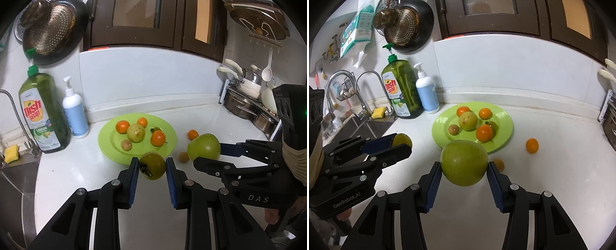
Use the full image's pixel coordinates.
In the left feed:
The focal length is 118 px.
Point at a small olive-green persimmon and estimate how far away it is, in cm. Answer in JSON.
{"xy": [152, 165], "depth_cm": 10.7}
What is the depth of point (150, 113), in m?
0.46
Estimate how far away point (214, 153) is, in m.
0.13
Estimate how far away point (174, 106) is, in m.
0.51
